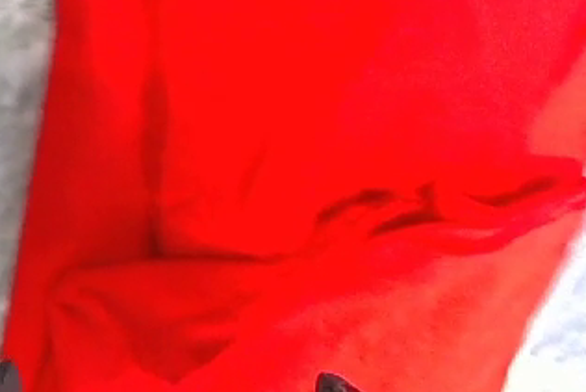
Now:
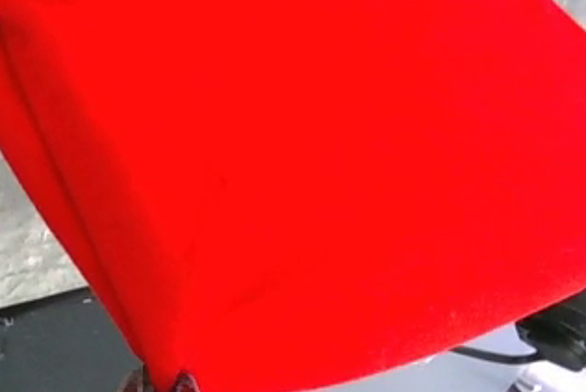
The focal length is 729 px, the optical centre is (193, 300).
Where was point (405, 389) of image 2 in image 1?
out of view
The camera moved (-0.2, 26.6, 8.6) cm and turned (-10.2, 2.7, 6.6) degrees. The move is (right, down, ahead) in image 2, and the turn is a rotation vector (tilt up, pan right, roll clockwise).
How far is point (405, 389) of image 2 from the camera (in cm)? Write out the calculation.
In image 1: out of view, so can't triangulate
Depth ≈ 64.9 cm
